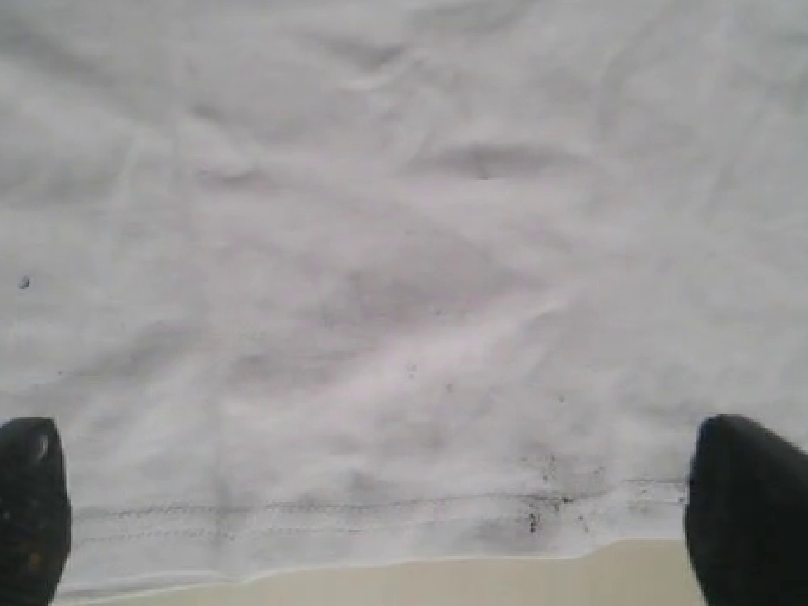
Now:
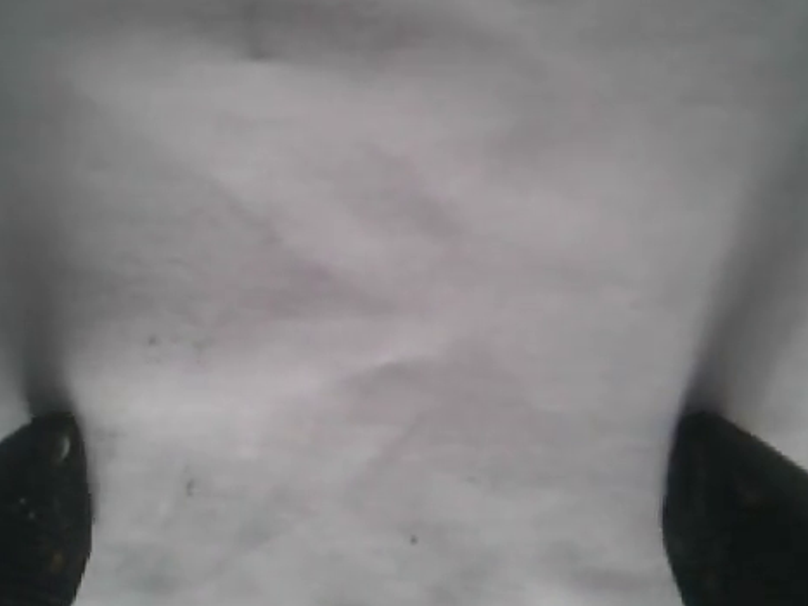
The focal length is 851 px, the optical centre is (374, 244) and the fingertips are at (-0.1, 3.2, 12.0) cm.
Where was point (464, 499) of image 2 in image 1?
[585, 375]
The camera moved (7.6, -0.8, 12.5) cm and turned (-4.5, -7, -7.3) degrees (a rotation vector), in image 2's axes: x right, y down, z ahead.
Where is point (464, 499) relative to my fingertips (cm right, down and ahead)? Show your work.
In image 1: (585, 375)
Lens distortion: small
Without the rotation = (585, 375) rotated by (4.5, 7, 7.3) degrees = (681, 344)
Disparity in x = 681 - 464 = 217 px
Pixels from centre = 681 - 374 = 307 px
Depth = (focal length * move right - pixels from centre * move ahead) / disparity = (851 * 7.6 - 307 * 12.5) / 217 = (6467.6 - 3837.5) / 217 = 2630.1 / 217 = 12.1 cm
Right of the camera = (x - centre x) * depth / focal length = (464 - 374) * 12.1 / 851 = 1.3 cm
Down from the camera = (y - centre y) * depth / focal length = (499 - 244) * 12.1 / 851 = 3.6 cm
Offset = (right, down, depth) - fingertips = (1.3, 3.6, 12.1) - (-0.1, 3.2, 12.0) = (1.4, 0.4, 0.1) cm
Between the fingers? yes
